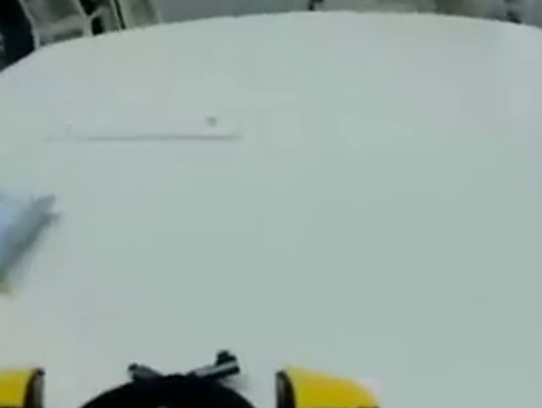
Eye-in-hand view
Between point (106, 376) and point (265, 280), what's the distance?
Options: 118 millimetres | 216 millimetres
118 millimetres
How far is point (106, 376) from me, looking through this camera?
Options: 206 millimetres | 450 millimetres | 984 millimetres
206 millimetres
Estimate the distance from the camera to point (403, 117).
Options: 431 millimetres | 259 millimetres | 716 millimetres
431 millimetres
Tell me how far it is between point (357, 248) and point (389, 303).
Options: 77 millimetres | 52 millimetres | 36 millimetres | 112 millimetres
52 millimetres
what depth is point (77, 290) at
Options: 559 millimetres | 261 millimetres
261 millimetres
What's the extra depth of point (357, 248) beyond point (389, 303)?
Options: 133 millimetres | 22 millimetres | 73 millimetres | 40 millimetres
40 millimetres
What distance separates point (230, 115) from point (403, 117)?
Options: 201 millimetres | 375 millimetres
201 millimetres
Tell me whether point (230, 115) is closer to the camera than point (265, 280).
Options: No | Yes
No
